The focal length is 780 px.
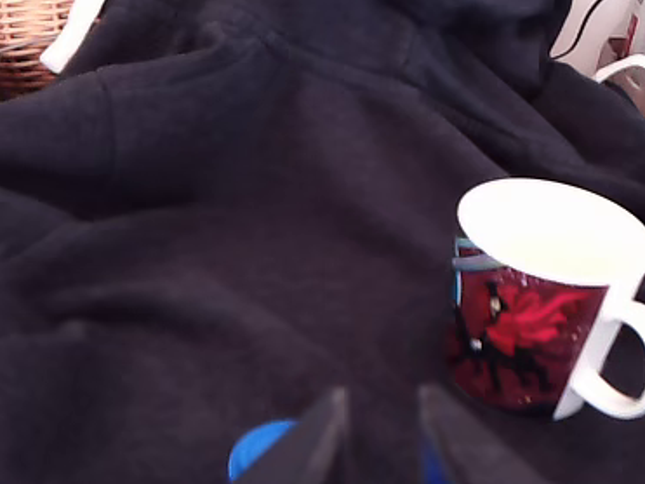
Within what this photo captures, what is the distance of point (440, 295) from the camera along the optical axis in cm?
35.8

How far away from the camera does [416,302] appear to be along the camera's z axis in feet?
1.162

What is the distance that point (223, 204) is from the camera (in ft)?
1.334

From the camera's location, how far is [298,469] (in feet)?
0.332

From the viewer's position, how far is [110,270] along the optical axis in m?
0.352

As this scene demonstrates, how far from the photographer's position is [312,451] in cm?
10.7
